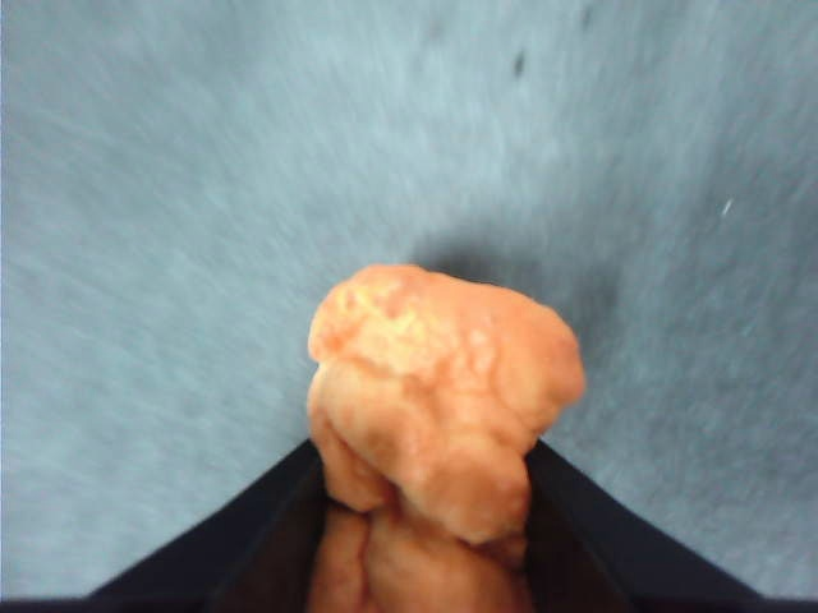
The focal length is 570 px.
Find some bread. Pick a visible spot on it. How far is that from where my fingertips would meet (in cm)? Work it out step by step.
Where the fingertips would meet: at (423, 443), depth ≈ 12.3 cm
Bread: at (436, 383), depth ≈ 9.2 cm
Ahead = object depth - fingertip depth = 9.2 - 12.3 = -3.1 cm
Right of the fingertips ≈ 0.2 cm
Down from the fingertips ≈ -1.7 cm
Distance = sqrt(ahead^2 + right^2 + down^2) = sqrt((-3.1)^2 + 0.2^2 + (-1.7)^2) = 3.5 cm
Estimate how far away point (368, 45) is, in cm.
15.8
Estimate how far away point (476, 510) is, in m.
0.083
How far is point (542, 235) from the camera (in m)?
0.149
